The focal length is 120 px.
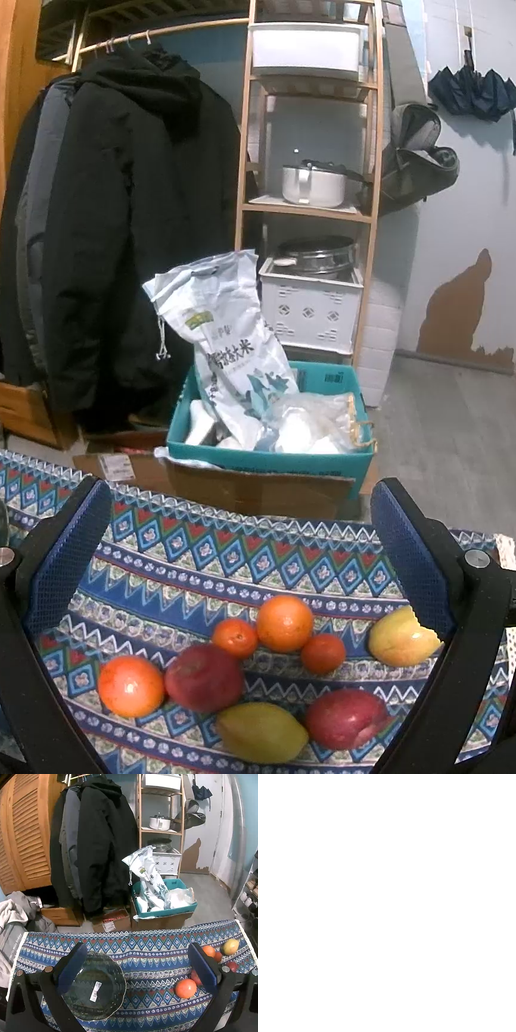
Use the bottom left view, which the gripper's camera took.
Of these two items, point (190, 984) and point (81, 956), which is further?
point (190, 984)

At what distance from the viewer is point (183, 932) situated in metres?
0.451

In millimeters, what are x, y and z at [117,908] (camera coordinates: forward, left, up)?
(961, 95, -41)

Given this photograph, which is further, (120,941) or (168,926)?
(168,926)

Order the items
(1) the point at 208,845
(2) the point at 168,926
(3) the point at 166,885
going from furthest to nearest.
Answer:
(1) the point at 208,845 > (3) the point at 166,885 > (2) the point at 168,926

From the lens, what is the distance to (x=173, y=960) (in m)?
0.392

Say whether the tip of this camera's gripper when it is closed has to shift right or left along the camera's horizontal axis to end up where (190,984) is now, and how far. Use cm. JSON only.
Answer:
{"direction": "right", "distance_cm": 17.2}

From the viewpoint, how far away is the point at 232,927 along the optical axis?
1.459ft

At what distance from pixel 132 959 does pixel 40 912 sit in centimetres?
90.2

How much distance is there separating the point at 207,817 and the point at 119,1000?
202.2 cm

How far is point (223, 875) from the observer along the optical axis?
4.656 ft

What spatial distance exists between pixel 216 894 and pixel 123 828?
4.623 ft

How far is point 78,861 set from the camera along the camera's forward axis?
516 mm

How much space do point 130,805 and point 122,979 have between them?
112.9cm

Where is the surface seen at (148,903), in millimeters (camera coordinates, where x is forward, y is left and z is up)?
(692, -113, -6)

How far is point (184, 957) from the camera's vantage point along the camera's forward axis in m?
0.395

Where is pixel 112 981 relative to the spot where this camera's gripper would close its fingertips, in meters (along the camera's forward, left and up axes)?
(0.207, 0.065, -0.212)

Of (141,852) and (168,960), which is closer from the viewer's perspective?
(168,960)

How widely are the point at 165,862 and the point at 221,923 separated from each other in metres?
0.527

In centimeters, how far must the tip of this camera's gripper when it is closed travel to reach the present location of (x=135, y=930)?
68.4

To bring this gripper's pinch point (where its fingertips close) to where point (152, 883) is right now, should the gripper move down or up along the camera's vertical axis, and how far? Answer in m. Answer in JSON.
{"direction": "up", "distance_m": 0.143}

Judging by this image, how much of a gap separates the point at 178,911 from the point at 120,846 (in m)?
0.465

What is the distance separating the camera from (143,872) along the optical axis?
0.588 meters

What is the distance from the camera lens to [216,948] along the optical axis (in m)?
0.403

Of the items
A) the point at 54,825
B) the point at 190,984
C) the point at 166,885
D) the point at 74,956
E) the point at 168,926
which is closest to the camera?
the point at 74,956

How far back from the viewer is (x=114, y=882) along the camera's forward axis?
69.7cm

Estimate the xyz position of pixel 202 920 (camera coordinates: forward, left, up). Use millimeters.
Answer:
(991, -689, -161)
